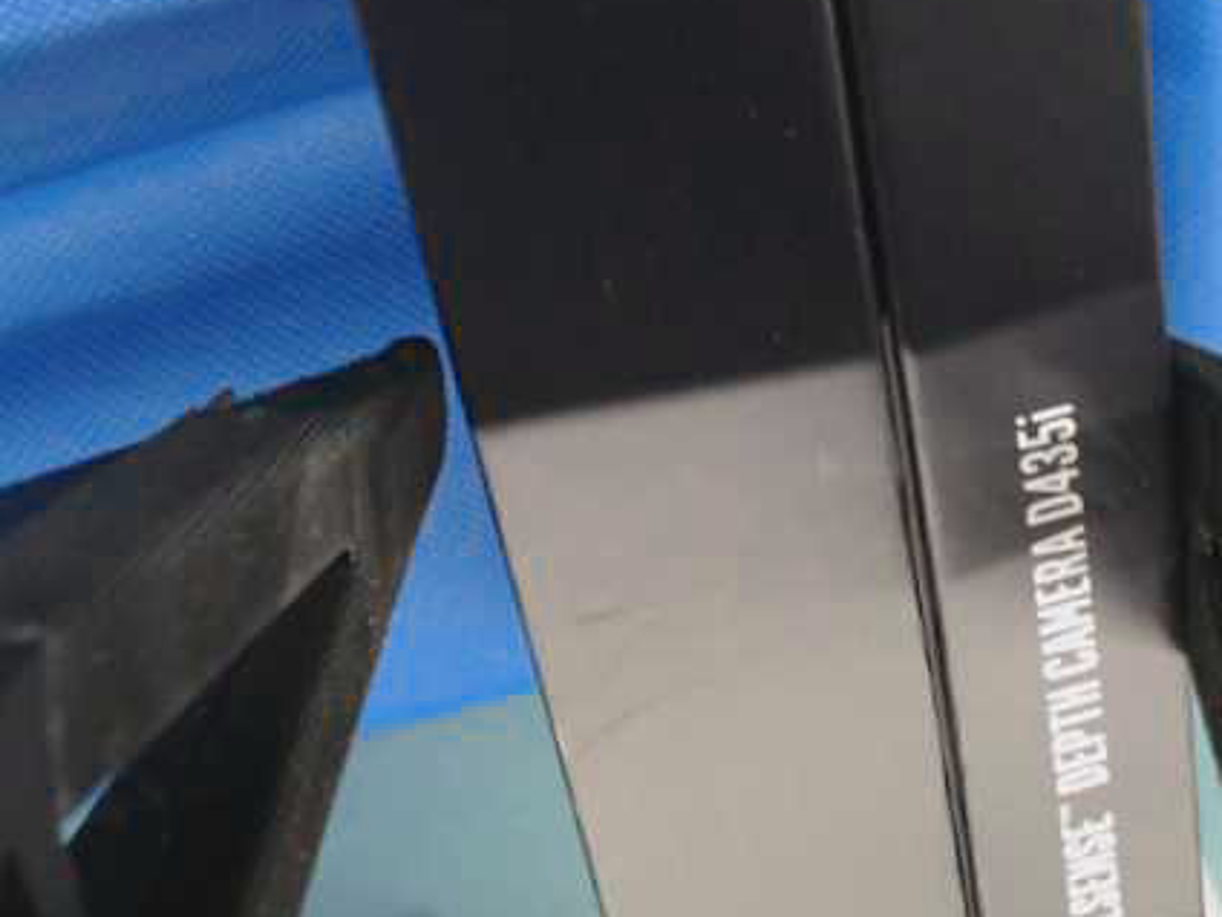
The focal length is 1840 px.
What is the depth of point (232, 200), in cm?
21.8
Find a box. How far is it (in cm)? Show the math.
Location: (696, 211)
Edge pixels: (439, 306), (1161, 258)
Size in the image = √((1161 − 439)² + (306 − 258)²) = 724 px
Physical size ≈ 5.2 cm
Distance = focal length × physical size ÷ size in the image = 1840 × 5.2 ÷ 724 = 13.2 cm
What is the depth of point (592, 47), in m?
0.120
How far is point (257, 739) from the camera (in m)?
0.137
